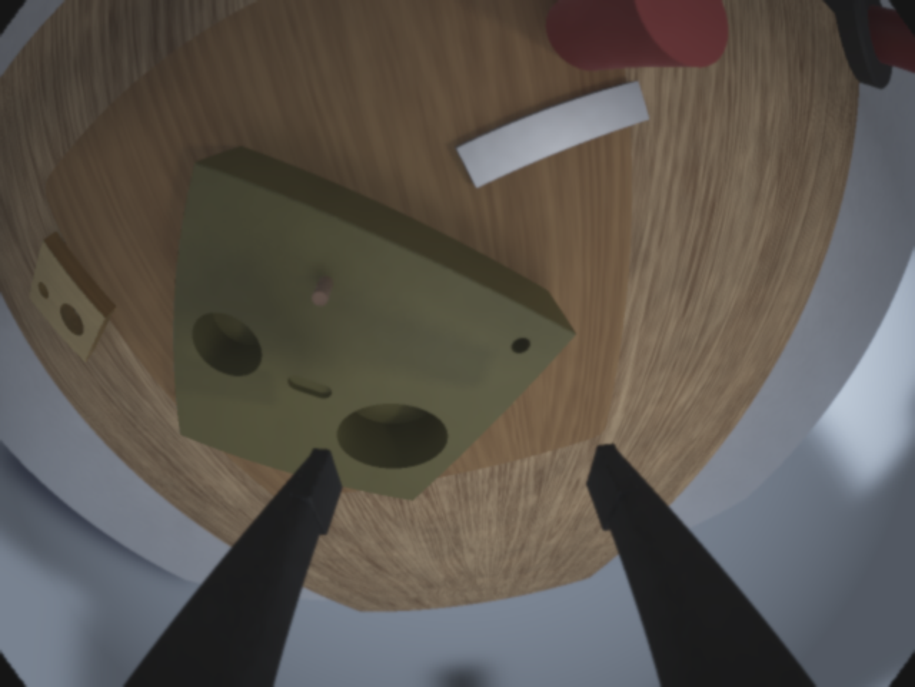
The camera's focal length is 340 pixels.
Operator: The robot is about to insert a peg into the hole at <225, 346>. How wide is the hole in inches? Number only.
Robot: 1.2
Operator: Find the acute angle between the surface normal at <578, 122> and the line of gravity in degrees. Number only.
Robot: 0
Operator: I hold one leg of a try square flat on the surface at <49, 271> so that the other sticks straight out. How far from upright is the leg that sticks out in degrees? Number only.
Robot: 0
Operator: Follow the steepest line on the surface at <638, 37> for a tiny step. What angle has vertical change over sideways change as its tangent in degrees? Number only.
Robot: 90
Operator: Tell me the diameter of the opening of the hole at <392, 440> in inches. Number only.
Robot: 2.1
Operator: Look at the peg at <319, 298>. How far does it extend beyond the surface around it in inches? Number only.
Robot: 0.4
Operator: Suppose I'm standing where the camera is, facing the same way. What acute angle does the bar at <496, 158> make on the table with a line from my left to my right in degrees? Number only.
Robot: 26
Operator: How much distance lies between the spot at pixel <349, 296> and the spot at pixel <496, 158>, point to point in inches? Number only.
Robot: 2.8
